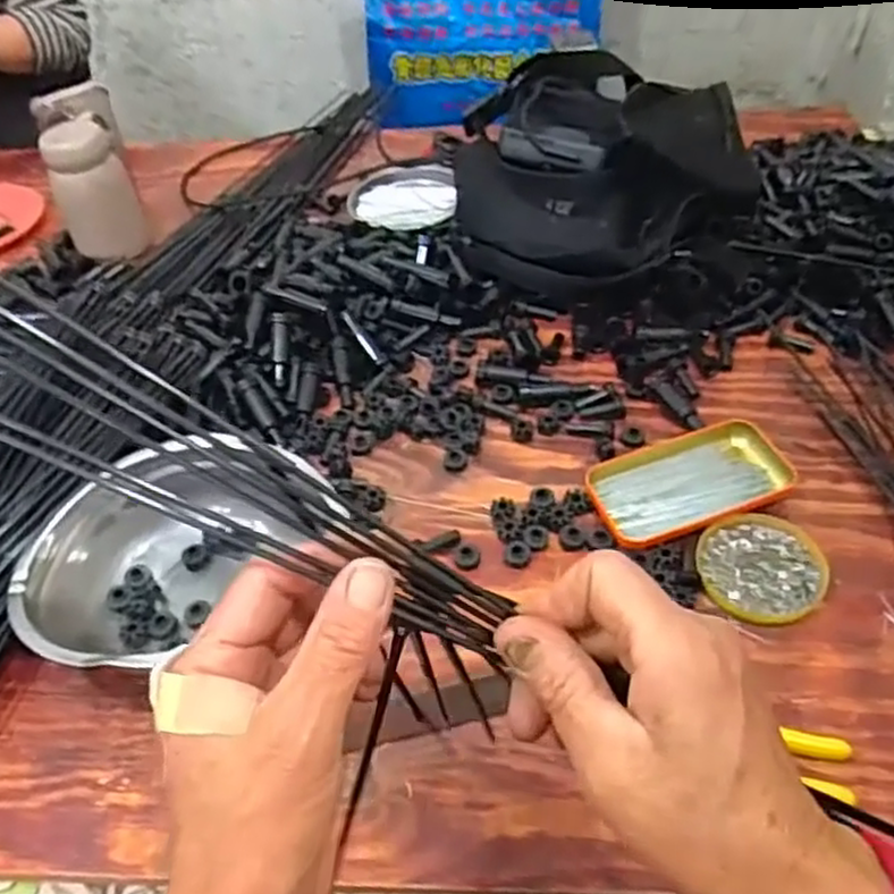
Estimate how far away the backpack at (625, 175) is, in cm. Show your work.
Edges: (453, 175), (760, 177)
True size ≈ 30.8 cm
Apparent size = √((760 − 453)² + (177 − 175)²) = 307 px
Focal length ≈ 810 px
Depth = focal length × true size ÷ apparent size = 810 × 30.8 ÷ 307 = 81.3 cm
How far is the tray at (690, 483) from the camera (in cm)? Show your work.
Edges: (598, 515), (780, 451)
True size ≈ 14.3 cm
Apparent size = √((780 − 598)² + (515 − 451)²) = 193 px
Depth = focal length × true size ÷ apparent size = 810 × 14.3 ÷ 193 = 60.0 cm
